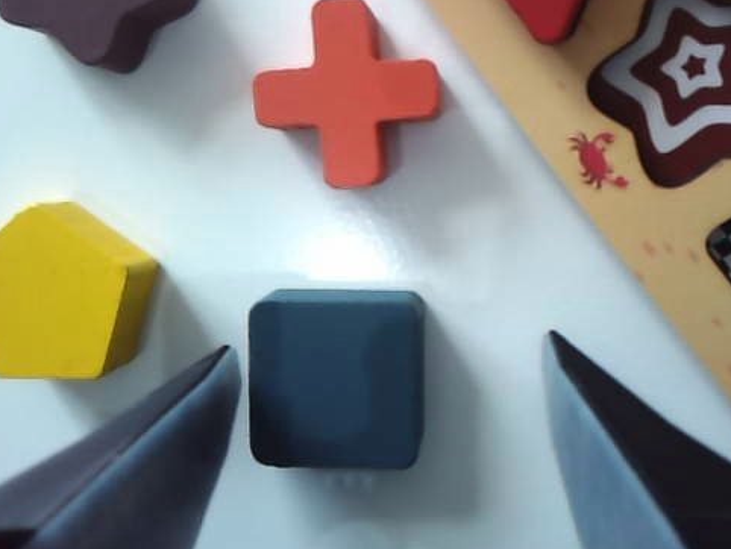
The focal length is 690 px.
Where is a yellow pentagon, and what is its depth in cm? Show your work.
Location: (55, 288)
Endpoints: (30, 207), (98, 376)
Size in pixels = √((98 − 30)² + (376 − 207)²) = 182 px
Actual size ≈ 3.7 cm
Distance = focal length × actual size / size in pixels = 690 × 3.7 / 182 = 14.0 cm
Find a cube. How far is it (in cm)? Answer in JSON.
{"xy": [337, 379], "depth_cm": 14.0}
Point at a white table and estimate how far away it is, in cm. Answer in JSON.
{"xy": [436, 255], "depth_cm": 14.9}
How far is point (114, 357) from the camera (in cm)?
14.8
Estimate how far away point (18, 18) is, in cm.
13.8
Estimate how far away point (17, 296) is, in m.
0.14
